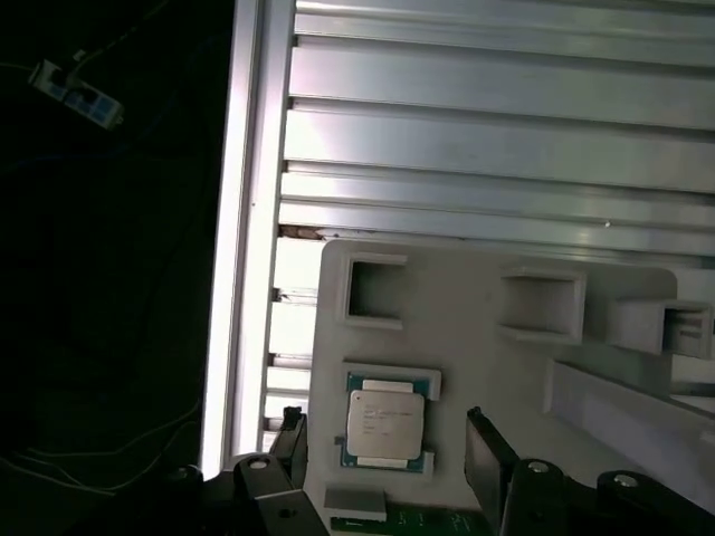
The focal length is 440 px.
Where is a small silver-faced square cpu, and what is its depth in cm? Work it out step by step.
Pixel: (385, 419)
Edge pixels: (348, 422), (423, 427)
Apparent size = √((423 - 348)² + (427 - 422)²) = 75 px
Physical size ≈ 4.2 cm
Distance from the camera = focal length × physical size / apparent size = 440 × 4.2 / 75 = 24.6 cm
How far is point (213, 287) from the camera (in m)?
0.27
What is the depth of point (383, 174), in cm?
27.4
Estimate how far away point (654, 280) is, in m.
0.27
